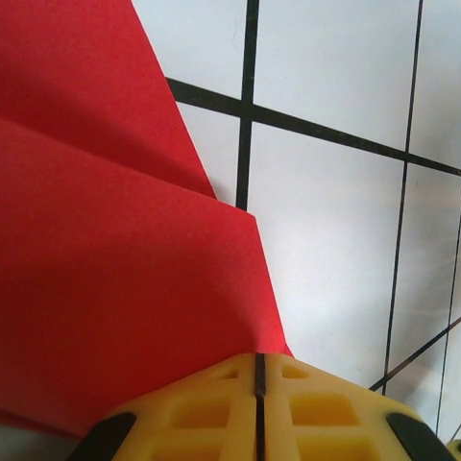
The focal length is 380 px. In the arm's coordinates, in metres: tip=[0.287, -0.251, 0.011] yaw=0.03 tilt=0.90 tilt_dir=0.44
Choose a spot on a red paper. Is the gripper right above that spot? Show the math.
Red paper: pixel (106, 280)
Where the gripper would land: (243, 363)
Gap right in the image ≈ -0.036 m
Gap up in the image ≈ 0.029 m
Image right, in the arm's axes = (cos(yaw), sin(yaw)) = (cos(0.03), sin(0.03)) = (1.000, 0.030)
Image up, in the arm's axes = (-sin(yaw), cos(yaw)) = (-0.030, 1.000)
Move = gap right × image right + gap up × image up = -0.036 × (1.000, 0.030) + 0.029 × (-0.030, 1.000) = (-0.037, 0.028) m
New position = tip + move = (0.287, -0.251) + (-0.037, 0.028) = (0.250, -0.223) m
Distance to move = √((-0.037)² + 0.028²) = 0.046 m
Lined up (within 0.02 m)? 0.046 ≥ 0.02, so no
